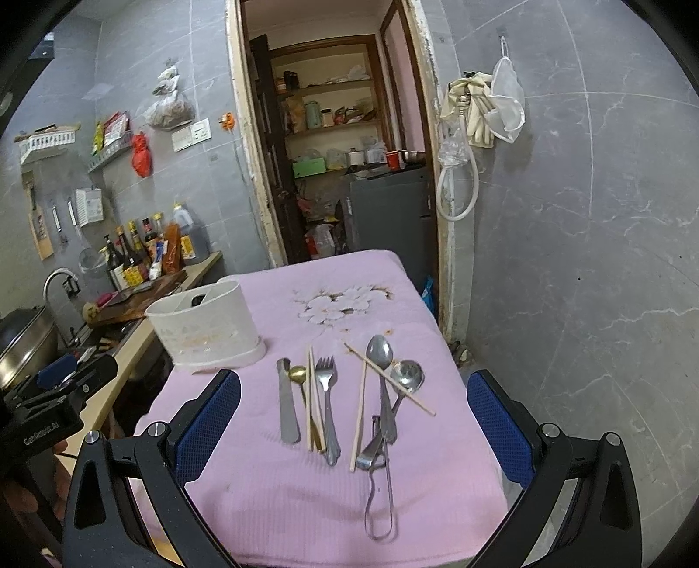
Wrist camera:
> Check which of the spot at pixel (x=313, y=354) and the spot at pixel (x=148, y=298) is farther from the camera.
The spot at pixel (x=148, y=298)
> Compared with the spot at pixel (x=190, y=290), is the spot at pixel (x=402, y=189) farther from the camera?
Yes
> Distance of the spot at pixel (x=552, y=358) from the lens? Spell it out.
Sixty-two centimetres
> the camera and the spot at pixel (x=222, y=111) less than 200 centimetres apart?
Yes
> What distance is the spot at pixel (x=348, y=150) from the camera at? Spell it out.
Two hundred seven centimetres
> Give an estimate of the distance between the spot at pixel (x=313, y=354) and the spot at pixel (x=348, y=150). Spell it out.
Two hundred twelve centimetres
